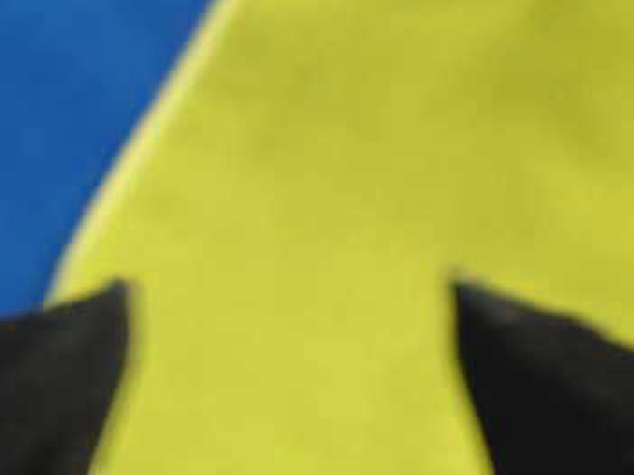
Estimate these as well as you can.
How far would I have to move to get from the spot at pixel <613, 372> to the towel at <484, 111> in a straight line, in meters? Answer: About 0.269 m.
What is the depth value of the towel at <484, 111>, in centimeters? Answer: About 38.0 cm.
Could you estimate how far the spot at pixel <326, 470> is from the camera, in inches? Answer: About 12.1 in.
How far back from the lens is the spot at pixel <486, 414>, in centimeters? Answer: About 14.6 cm.
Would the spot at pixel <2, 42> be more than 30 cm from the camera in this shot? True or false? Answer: True.
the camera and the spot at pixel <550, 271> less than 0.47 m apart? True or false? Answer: True.
